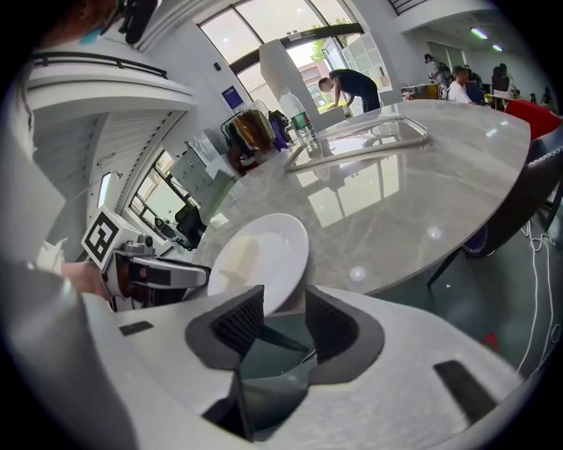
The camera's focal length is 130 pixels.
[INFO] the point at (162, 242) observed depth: 4014 mm.
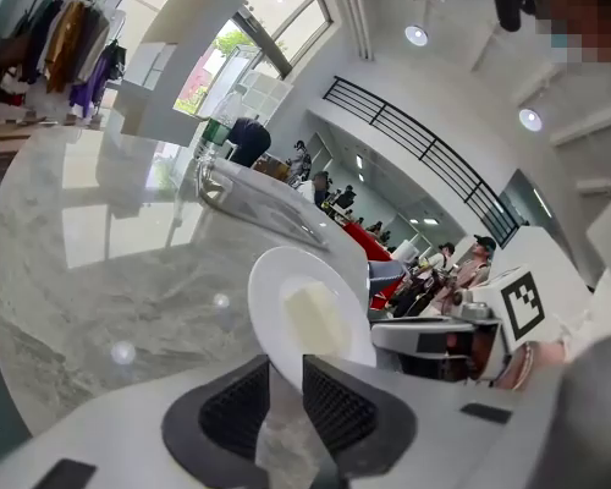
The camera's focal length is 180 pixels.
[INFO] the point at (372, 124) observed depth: 4271 mm.
